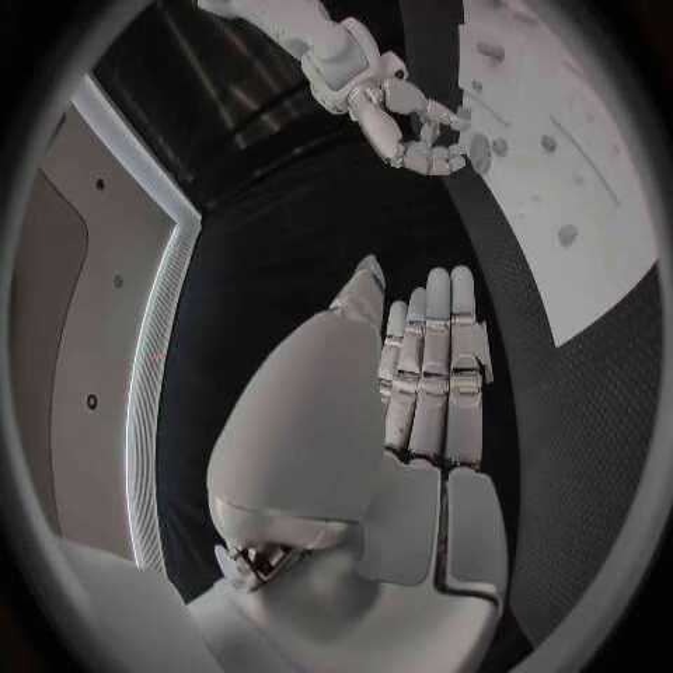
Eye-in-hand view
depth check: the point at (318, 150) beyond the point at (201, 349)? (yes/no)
Yes.
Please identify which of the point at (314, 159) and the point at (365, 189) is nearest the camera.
The point at (365, 189) is nearer.
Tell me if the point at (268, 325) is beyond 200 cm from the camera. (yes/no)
No.
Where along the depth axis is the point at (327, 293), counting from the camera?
The depth is 78.8 cm.
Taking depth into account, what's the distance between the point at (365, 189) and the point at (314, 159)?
That's roughly 68.7 cm.
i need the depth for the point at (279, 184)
Depth: 130.5 cm.
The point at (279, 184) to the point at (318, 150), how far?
Roughly 41.8 cm.
